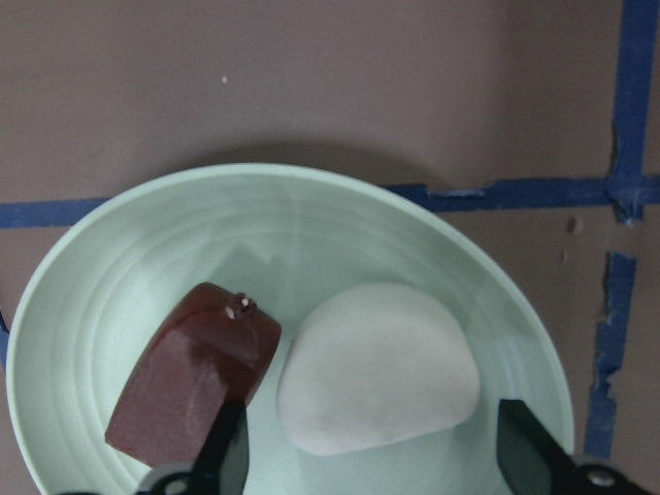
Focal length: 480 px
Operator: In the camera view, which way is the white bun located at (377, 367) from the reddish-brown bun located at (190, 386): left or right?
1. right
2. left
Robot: 1
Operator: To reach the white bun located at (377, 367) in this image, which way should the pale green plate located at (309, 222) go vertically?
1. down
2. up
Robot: 1
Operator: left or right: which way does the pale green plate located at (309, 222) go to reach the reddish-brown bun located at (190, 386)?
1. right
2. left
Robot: 2
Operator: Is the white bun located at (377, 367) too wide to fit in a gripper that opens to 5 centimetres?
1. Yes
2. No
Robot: 1
